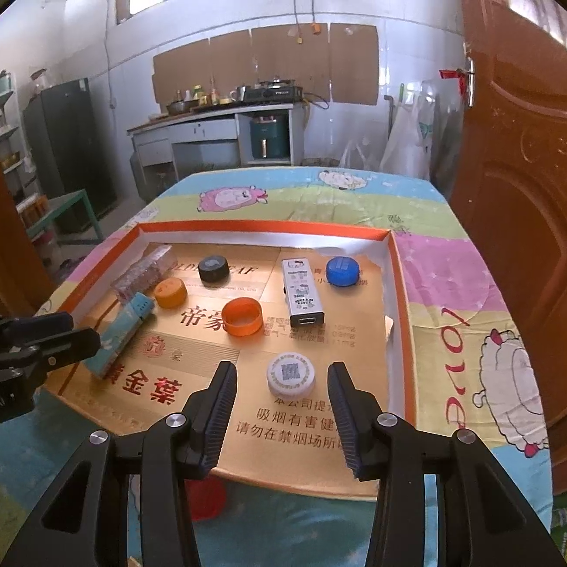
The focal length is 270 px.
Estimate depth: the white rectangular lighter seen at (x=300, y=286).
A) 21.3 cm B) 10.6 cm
A) 21.3 cm

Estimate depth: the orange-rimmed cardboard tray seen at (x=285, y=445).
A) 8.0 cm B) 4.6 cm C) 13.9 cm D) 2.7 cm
C) 13.9 cm

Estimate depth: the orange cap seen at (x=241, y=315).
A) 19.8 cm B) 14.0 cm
A) 19.8 cm

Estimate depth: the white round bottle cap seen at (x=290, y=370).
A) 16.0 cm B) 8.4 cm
A) 16.0 cm

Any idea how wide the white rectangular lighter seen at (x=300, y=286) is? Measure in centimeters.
2.5 cm.

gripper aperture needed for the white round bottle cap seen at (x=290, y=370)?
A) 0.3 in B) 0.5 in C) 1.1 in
C) 1.1 in

